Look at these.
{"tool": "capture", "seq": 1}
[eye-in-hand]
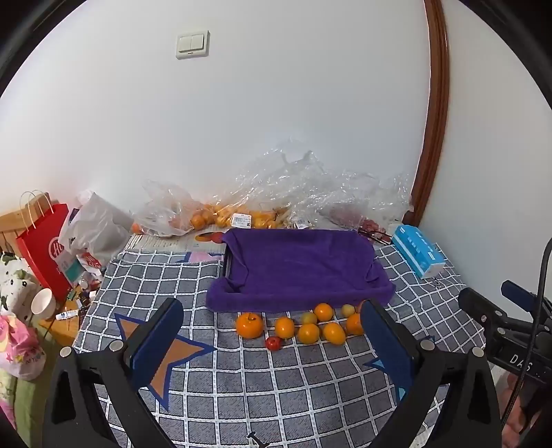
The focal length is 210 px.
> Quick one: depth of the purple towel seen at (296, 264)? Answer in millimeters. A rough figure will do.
457 mm, roughly.
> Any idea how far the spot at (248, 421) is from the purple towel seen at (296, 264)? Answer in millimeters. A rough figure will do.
The distance is about 326 mm.
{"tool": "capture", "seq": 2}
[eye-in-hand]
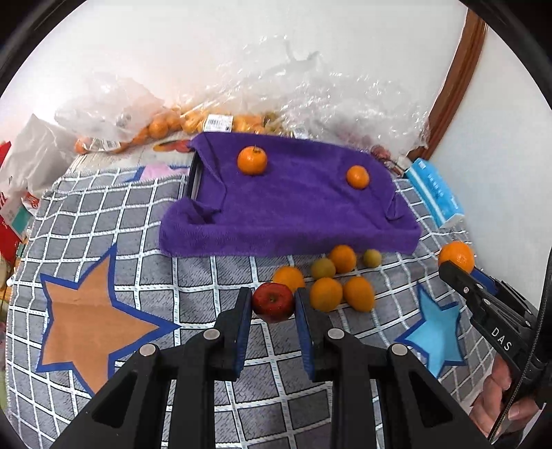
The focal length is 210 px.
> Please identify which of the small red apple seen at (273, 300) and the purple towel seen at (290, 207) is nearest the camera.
Should be the small red apple.
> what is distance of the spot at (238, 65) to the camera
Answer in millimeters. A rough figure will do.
It's about 286 mm away.
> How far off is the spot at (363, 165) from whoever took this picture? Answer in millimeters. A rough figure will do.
Depth: 368 mm.
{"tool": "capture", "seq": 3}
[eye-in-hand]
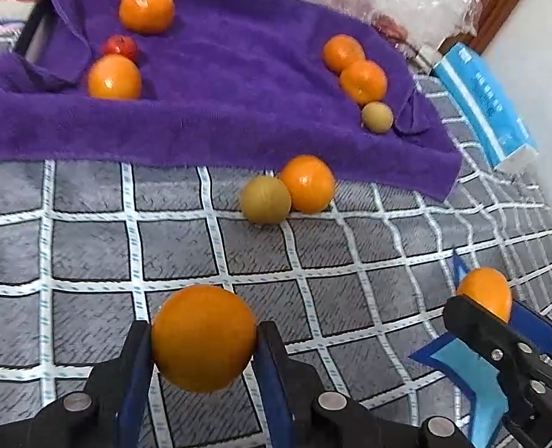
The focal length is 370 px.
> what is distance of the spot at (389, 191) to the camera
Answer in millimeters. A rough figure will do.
Estimated at 269 mm.
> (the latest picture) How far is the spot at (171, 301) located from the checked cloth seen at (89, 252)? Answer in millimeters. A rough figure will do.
Roughly 72 mm.
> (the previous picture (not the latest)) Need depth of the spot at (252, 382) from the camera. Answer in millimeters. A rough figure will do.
I'd estimate 150 mm.
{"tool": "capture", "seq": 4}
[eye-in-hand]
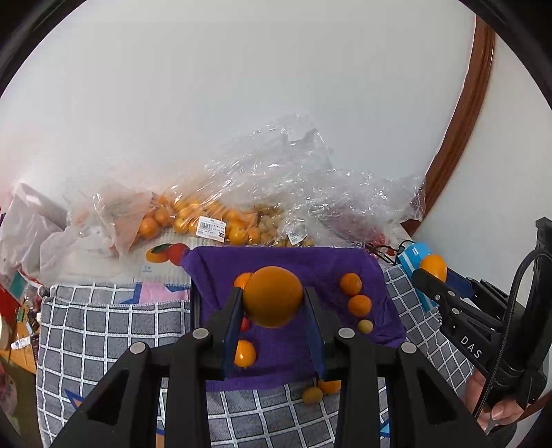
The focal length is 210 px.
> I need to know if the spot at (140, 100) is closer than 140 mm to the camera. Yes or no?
No.
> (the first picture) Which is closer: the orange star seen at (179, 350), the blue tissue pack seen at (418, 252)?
Looks like the orange star.
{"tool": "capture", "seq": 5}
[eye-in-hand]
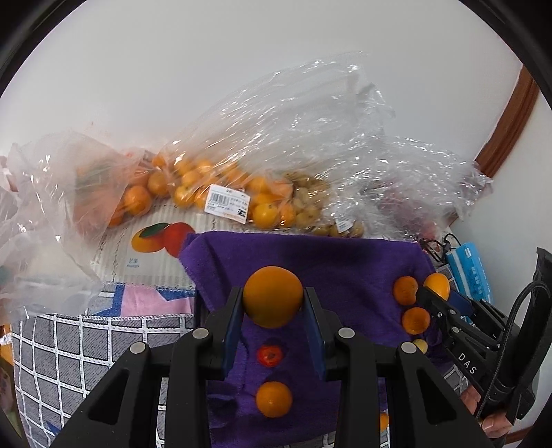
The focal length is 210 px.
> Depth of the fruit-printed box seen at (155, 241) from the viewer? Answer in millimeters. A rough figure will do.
228 mm.
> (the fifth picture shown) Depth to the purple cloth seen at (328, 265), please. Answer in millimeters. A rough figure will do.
It's about 255 mm away.
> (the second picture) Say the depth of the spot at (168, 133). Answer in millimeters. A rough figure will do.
Maybe 351 mm.
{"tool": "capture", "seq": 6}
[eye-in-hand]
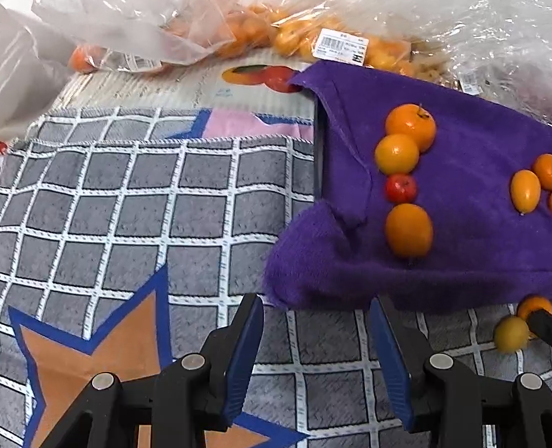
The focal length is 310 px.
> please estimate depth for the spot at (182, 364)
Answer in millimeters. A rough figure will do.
It's 76 mm away.
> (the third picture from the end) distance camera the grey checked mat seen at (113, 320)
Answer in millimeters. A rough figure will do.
Its depth is about 231 mm.
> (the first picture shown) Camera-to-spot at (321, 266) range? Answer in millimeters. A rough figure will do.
Its depth is about 457 mm.
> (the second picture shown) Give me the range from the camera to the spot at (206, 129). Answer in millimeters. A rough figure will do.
Maybe 347 mm.
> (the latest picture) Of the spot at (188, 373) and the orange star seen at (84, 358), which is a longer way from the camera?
I think the orange star seen at (84, 358).
